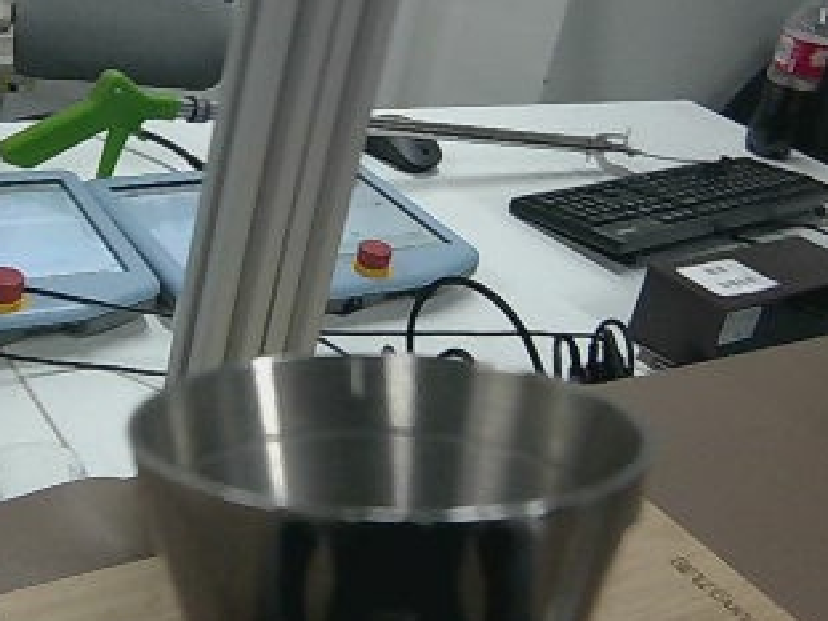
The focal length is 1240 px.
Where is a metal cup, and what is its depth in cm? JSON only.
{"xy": [387, 534], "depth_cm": 18.6}
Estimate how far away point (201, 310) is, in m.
0.536
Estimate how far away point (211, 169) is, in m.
0.522
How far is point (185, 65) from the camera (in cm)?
227.1
